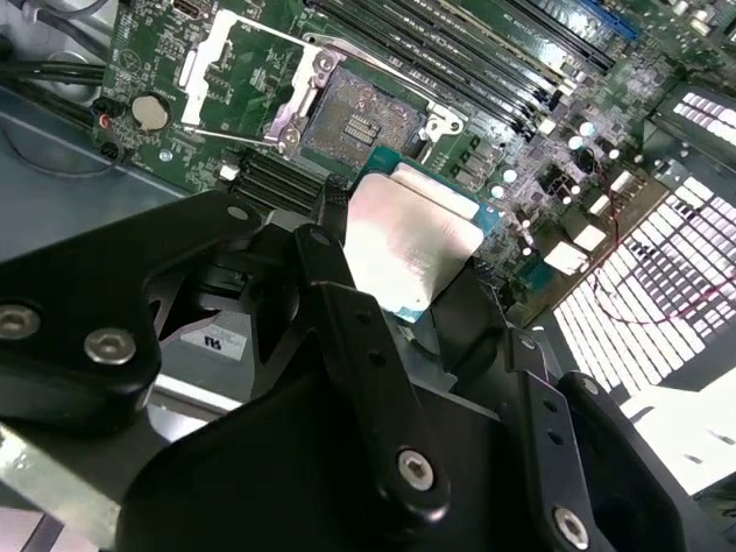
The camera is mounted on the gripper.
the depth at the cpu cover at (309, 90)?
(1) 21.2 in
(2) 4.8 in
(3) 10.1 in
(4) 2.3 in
(3)
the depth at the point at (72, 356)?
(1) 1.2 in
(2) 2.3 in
(2)
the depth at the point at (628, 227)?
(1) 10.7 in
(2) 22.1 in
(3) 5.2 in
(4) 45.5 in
(1)
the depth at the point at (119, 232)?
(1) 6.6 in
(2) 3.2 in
(2)
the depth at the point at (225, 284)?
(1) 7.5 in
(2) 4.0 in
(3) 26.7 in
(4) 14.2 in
(2)
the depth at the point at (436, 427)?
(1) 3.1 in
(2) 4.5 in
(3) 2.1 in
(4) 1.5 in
(1)
